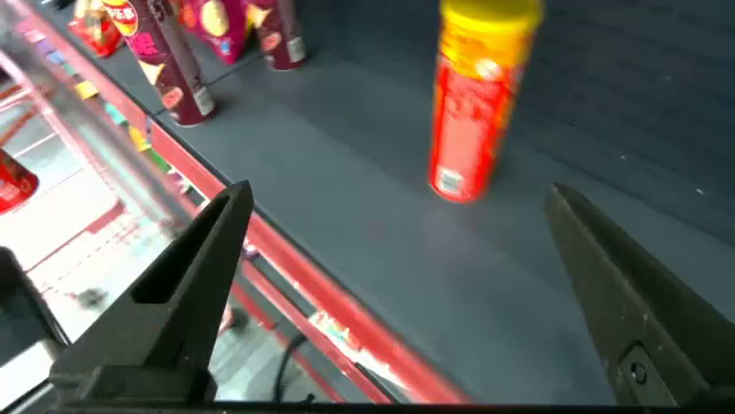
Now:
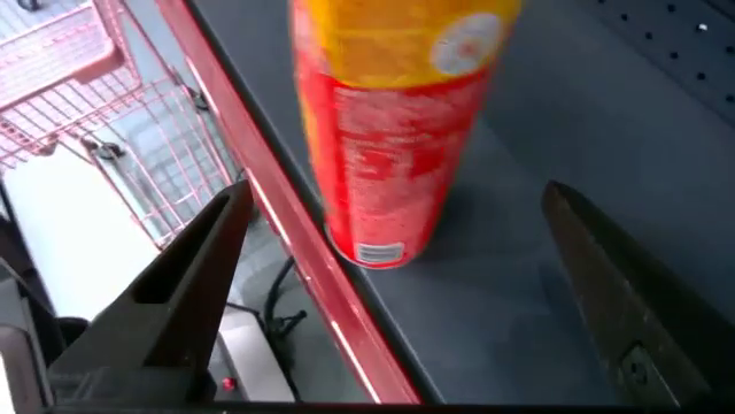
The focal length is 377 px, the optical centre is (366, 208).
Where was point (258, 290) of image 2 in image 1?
[262, 390]
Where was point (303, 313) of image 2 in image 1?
[311, 395]
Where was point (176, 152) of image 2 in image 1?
hidden
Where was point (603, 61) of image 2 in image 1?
hidden
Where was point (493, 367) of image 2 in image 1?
[448, 318]
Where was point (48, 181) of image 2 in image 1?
hidden
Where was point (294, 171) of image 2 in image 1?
[300, 242]
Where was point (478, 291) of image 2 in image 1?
[429, 280]
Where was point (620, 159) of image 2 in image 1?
[490, 185]
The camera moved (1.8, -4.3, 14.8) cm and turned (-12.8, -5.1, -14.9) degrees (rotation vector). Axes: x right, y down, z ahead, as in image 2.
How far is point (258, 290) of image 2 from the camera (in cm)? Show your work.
Match in image 1: (262, 390)
Lens distortion: small
Corrected for the turn = (262, 390) rotated by (12.8, 5.1, 14.9) degrees = (274, 268)
Disparity in y = 268 − 290 = -22 px
Pixels from centre = 268 − 208 = 60 px
Depth = (focal length × move down − pixels from centre × move ahead) ÷ disparity = (377 × (-4.3) − 60 × 14.8) ÷ (-22) = (-1621.1 − 888) ÷ (-22) = -2509.1 ÷ (-22) = 114.0 cm
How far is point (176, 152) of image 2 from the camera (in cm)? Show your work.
Match in image 1: hidden, so can't triangulate
Estimated depth ≈ 130.6 cm
